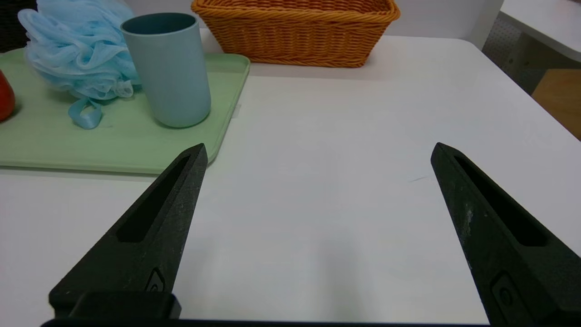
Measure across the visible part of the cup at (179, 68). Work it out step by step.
Actual span ≈ 6.4 cm
Edge pixels: (139, 75), (205, 64)
Apparent span = √((205 - 139)² + (75 - 64)²) = 67 px
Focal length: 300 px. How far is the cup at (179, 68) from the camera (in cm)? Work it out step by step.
Depth = focal length × actual span / apparent span = 300 × 6.4 / 67 = 28.7 cm
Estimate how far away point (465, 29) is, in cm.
56.5
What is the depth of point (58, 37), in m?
0.306
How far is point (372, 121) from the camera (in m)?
0.351
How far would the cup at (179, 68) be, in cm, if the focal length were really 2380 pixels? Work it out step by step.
Depth = focal length × actual span / apparent span = 2380 × 6.4 / 67 = 227.3 cm
